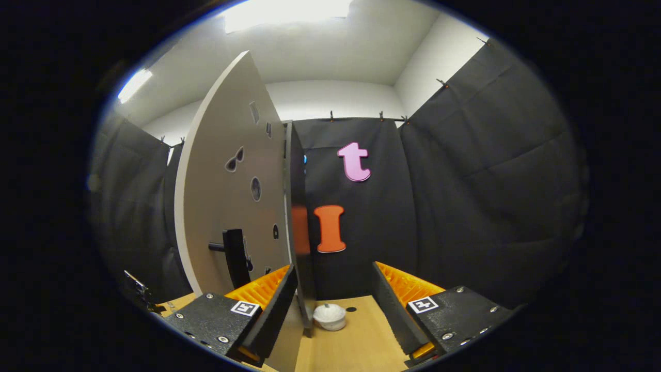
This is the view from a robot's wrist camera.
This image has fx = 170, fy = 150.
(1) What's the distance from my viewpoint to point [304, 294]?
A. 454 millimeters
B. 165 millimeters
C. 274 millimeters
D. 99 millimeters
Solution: A.
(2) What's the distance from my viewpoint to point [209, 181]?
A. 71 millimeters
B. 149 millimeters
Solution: B.
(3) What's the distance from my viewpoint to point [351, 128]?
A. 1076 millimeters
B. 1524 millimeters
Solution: A.
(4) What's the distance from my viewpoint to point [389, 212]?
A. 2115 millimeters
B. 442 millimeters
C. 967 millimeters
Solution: C.
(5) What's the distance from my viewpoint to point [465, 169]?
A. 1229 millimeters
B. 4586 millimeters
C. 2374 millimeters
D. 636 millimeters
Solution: D.
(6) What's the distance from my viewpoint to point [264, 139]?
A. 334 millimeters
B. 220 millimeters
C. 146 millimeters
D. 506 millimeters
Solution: A.
